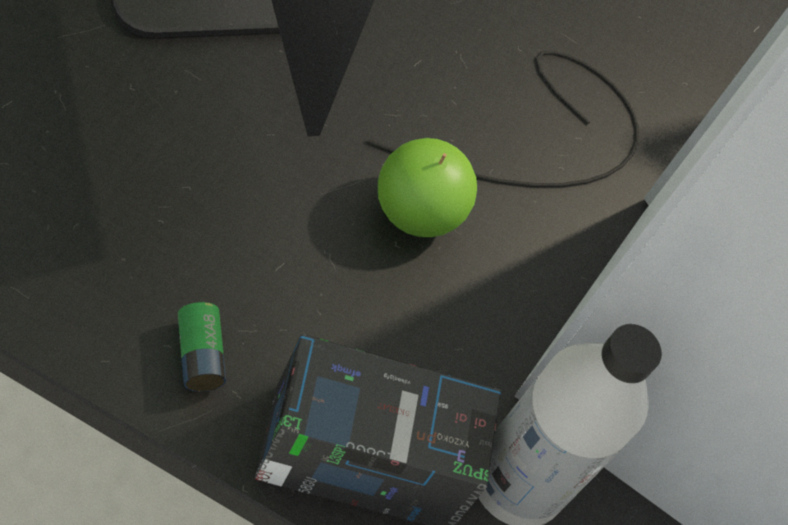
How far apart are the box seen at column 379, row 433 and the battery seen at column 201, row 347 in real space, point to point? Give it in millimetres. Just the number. 131
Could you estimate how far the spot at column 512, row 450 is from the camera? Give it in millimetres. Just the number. 942
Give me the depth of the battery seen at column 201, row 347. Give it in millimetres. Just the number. 972
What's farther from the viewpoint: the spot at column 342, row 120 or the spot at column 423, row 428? spot at column 342, row 120
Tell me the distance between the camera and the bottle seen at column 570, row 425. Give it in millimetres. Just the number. 884
